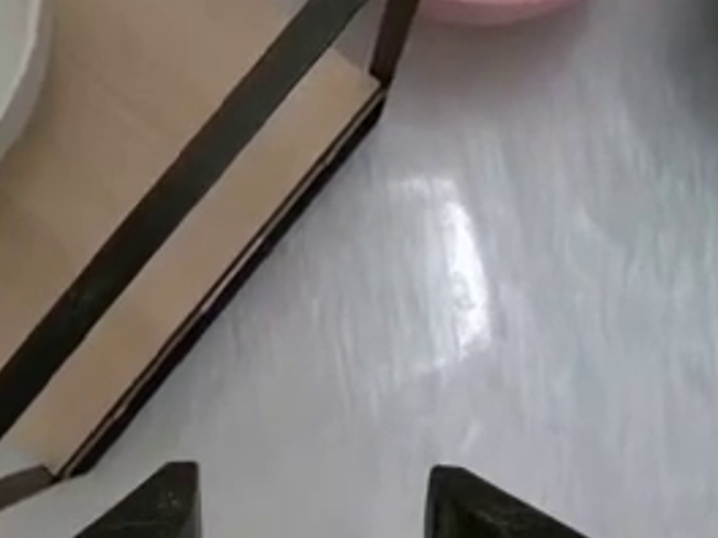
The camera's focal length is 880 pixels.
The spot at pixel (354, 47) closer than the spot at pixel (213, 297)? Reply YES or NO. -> NO
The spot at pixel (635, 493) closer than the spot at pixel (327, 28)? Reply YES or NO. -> NO
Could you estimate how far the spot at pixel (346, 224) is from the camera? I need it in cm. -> ~39.8 cm
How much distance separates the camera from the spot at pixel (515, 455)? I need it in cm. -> ~39.1 cm
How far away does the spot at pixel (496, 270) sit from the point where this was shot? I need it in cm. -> ~40.0 cm
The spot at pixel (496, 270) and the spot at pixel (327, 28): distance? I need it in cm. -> ~20.6 cm
